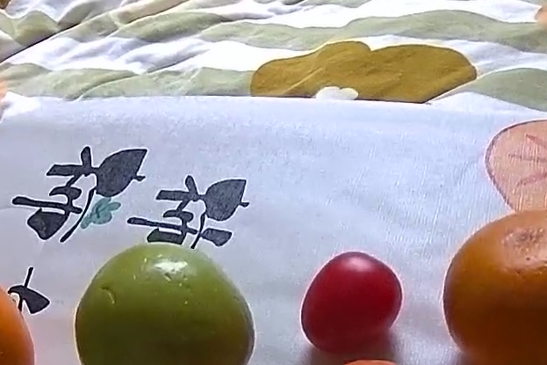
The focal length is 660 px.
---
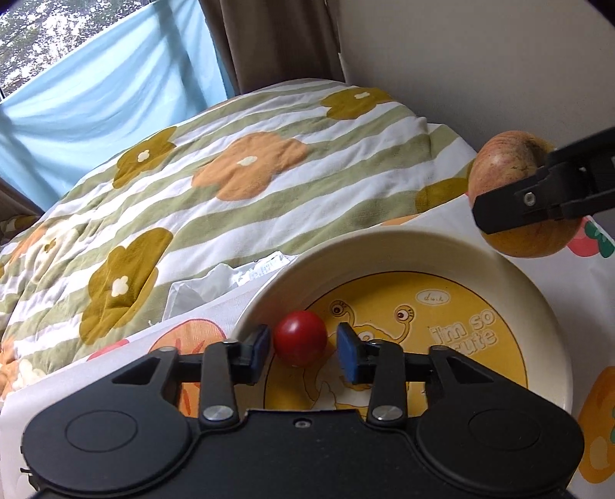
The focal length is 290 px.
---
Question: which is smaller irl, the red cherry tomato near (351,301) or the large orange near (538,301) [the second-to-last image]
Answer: The red cherry tomato.

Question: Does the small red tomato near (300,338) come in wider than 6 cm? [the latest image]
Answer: Nope.

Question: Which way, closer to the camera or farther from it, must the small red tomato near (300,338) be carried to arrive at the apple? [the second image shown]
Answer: Closer.

